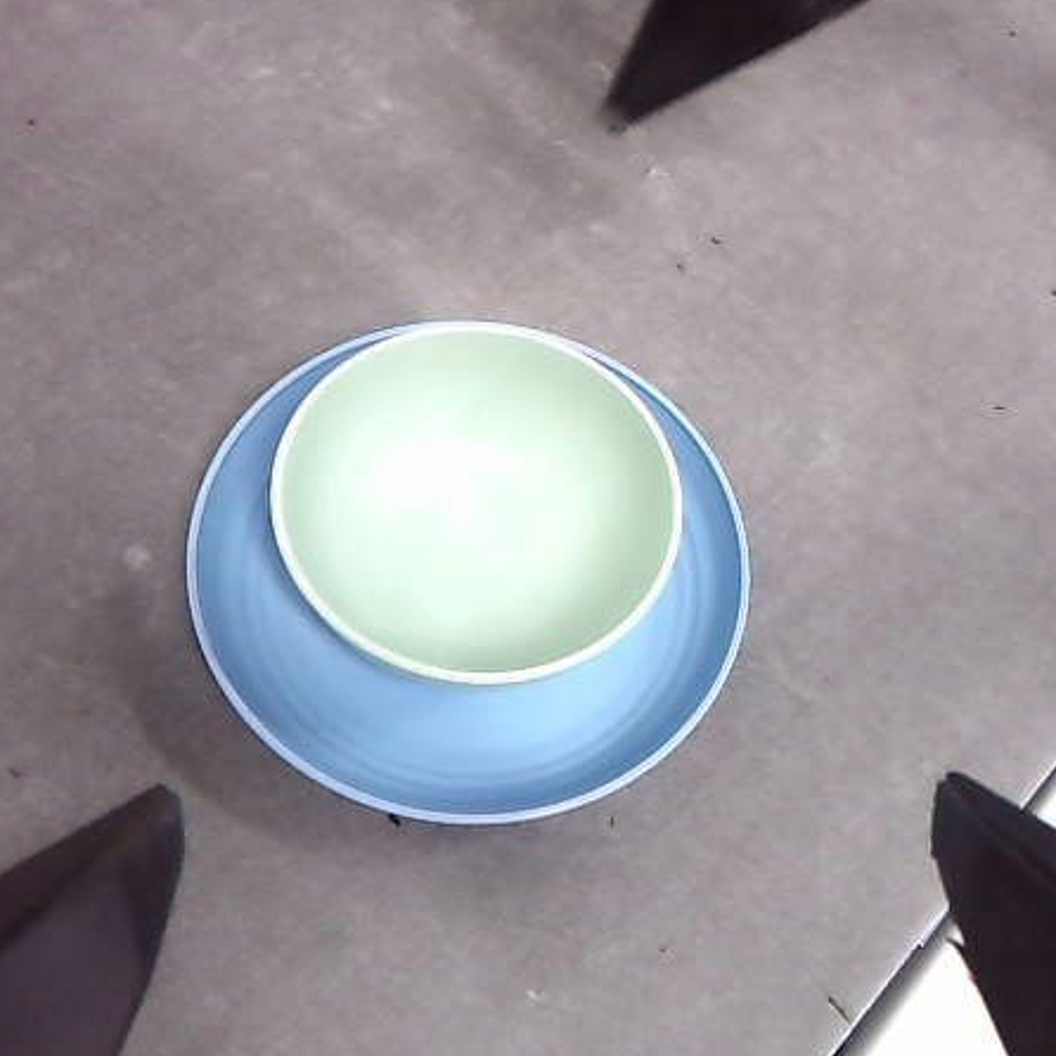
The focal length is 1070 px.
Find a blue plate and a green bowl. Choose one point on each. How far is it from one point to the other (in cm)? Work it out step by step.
Blue plate: pixel (410, 747), depth ≈ 36.6 cm
Green bowl: pixel (479, 491), depth ≈ 41.7 cm
Gap in the image plane ≈ 9.2 cm
Depth gap = 41.7 - 36.6 = 5.1 cm
Total distance = √(gap in the image plane² + depth gap²) = √(9.2² + 5.1²) = 10.5 cm
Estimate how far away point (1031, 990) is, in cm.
10.0
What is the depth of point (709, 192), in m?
0.519
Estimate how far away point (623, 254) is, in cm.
49.4
